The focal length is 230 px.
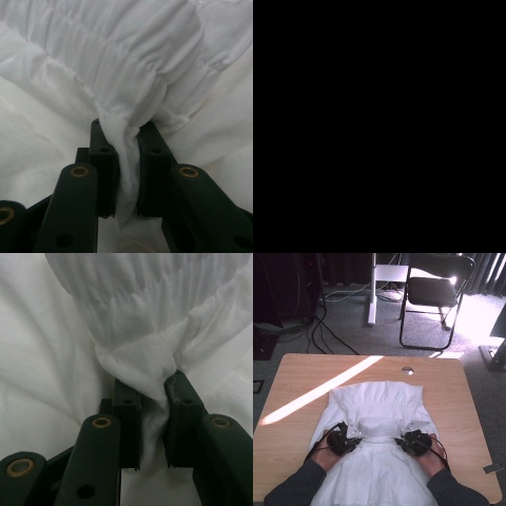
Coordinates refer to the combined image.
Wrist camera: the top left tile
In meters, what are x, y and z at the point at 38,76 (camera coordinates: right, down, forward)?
(-0.047, -0.027, 0.118)

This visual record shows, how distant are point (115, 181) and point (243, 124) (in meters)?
0.07

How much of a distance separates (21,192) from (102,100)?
0.06 m

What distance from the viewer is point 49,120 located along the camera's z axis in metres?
0.12

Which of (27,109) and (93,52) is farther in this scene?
(27,109)

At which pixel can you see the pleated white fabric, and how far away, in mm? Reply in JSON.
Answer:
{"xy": [128, 79], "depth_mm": 89}

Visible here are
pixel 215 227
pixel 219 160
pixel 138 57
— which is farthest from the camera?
pixel 219 160

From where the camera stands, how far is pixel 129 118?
90 millimetres

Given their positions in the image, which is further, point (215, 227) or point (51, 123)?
point (51, 123)

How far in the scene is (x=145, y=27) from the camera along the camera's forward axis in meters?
0.09

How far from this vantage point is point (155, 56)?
3.47 inches

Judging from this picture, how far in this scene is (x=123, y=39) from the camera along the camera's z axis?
0.09 meters

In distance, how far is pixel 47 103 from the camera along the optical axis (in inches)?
4.73

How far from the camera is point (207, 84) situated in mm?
105

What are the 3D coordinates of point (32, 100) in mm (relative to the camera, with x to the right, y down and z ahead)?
(-56, -15, 129)

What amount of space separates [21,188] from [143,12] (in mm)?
98

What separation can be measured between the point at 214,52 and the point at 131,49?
0.04 meters

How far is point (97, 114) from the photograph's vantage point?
0.338 ft
